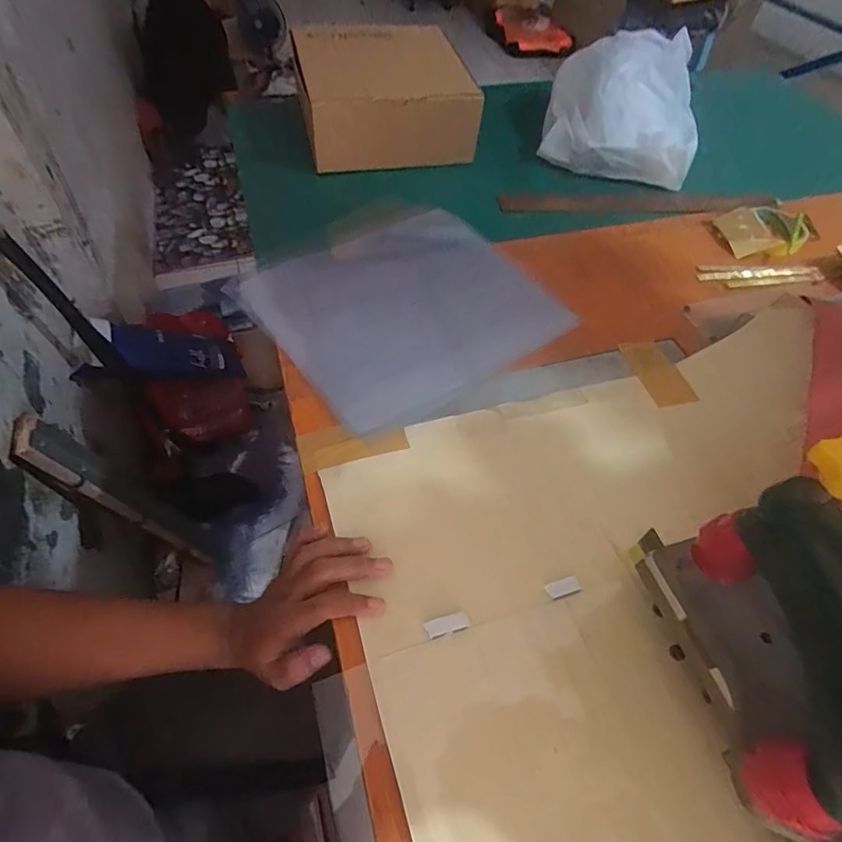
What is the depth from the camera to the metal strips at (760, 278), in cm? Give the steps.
Opposite edges: (696, 276), (824, 277)
Physical size across the line of sight ≈ 17.3 cm
Size in pixels = sqrt((824 - 696)^2 + (277 - 276)^2) = 128 px
Focal length ≈ 490 px
Distance from the camera = focal length * physical size / size in pixels = 490 * 17.3 / 128 = 66.2 cm
